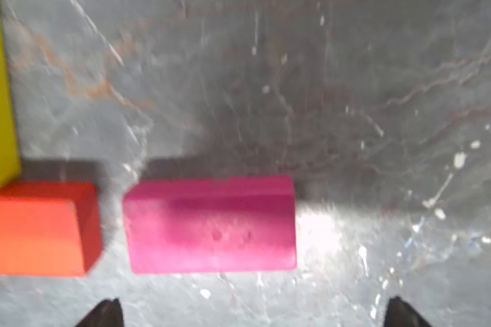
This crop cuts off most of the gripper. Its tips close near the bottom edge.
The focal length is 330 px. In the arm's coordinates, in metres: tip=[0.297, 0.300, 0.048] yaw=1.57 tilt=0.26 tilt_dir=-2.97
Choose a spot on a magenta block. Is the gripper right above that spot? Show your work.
Magenta block: pixel (201, 227)
Going straight down, the gripper lands at: (266, 269)
Gap right in the image ~ -0.022 m
Gap up in the image ~ 0.015 m
Image right, in the arm's axes = (cos(yaw), sin(yaw)) = (cos(1.57), sin(1.57)) = (0.001, 1.000)
Image up, in the arm's axes = (-sin(yaw), cos(yaw)) = (-1.000, 0.001)
Move = gap right * image right + gap up * image up = -0.022 * (0.001, 1.000) + 0.015 * (-1.000, 0.001) = (-0.015, -0.022) m
Goal = tip + move = (0.297, 0.300) + (-0.015, -0.022) = (0.282, 0.278) m
Length of the move = sqrt((-0.015)**2 + (-0.022)**2) = 0.027 m
Lined up (within 0.02 m)? 0.027 >= 0.02, so no
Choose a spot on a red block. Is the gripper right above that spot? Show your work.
Red block: pixel (26, 229)
Going straight down, the gripper lands at: (266, 269)
Gap right in the image ~ -0.083 m
Gap up in the image ~ 0.012 m
Image right, in the arm's axes = (cos(yaw), sin(yaw)) = (cos(1.57), sin(1.57)) = (0.001, 1.000)
Image up, in the arm's axes = (-sin(yaw), cos(yaw)) = (-1.000, 0.001)
Move = gap right * image right + gap up * image up = -0.083 * (0.001, 1.000) + 0.012 * (-1.000, 0.001) = (-0.012, -0.083) m
Goal = tip + move = (0.297, 0.300) + (-0.012, -0.083) = (0.285, 0.217) m
Length of the move = sqrt((-0.012)**2 + (-0.083)**2) = 0.084 m
Lined up (within 0.02 m)? 0.084 >= 0.02, so no
